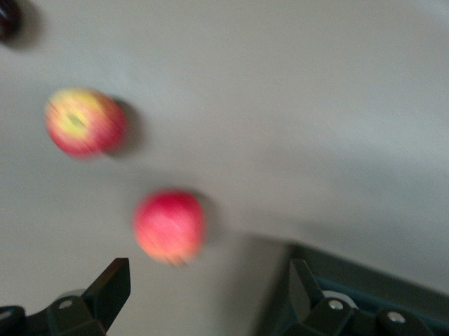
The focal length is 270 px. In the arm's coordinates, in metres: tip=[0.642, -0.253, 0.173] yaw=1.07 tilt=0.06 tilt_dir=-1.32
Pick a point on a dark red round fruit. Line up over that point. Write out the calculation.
Dark red round fruit: pixel (11, 28)
Going straight down, the gripper lands at: (225, 201)
Error right in the picture: about -0.235 m
Error up in the picture: about 0.209 m
Picture right, in the arm's axes = (cos(yaw), sin(yaw)) = (cos(1.07), sin(1.07)) = (0.480, 0.877)
Picture up, in the arm's axes = (-sin(yaw), cos(yaw)) = (-0.877, 0.480)
Move = error right * picture right + error up * picture up = -0.235 * (0.480, 0.877) + 0.209 * (-0.877, 0.480) = (-0.296, -0.106) m
Goal = tip + move = (0.642, -0.253) + (-0.296, -0.106) = (0.346, -0.359) m
Distance to move = sqrt((-0.296)^2 + (-0.106)^2) = 0.314 m
Lined up before moving (within 0.02 m)? 0.314 >= 0.02, so no
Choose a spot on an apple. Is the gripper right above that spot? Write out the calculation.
Apple: pixel (169, 225)
Going straight down, the gripper lands at: (225, 201)
Error right in the picture: about -0.054 m
Error up in the picture: about -0.008 m
Picture right, in the arm's axes = (cos(yaw), sin(yaw)) = (cos(1.07), sin(1.07)) = (0.480, 0.877)
Picture up, in the arm's axes = (-sin(yaw), cos(yaw)) = (-0.877, 0.480)
Move = error right * picture right + error up * picture up = -0.054 * (0.480, 0.877) + (-0.008) * (-0.877, 0.480) = (-0.019, -0.051) m
Goal = tip + move = (0.642, -0.253) + (-0.019, -0.051) = (0.623, -0.304) m
Distance to move = sqrt((-0.019)^2 + (-0.051)^2) = 0.054 m
Lined up (within 0.02 m)? 0.054 >= 0.02, so no
